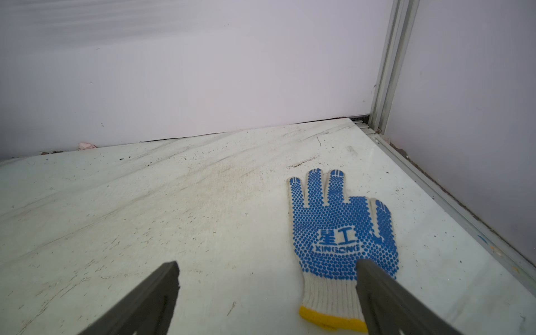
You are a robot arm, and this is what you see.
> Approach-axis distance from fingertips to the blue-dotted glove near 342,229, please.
around 10.3 centimetres
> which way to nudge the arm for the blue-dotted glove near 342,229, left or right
right
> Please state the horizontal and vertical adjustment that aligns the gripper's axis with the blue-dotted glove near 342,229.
right 9.0 centimetres and down 7.3 centimetres
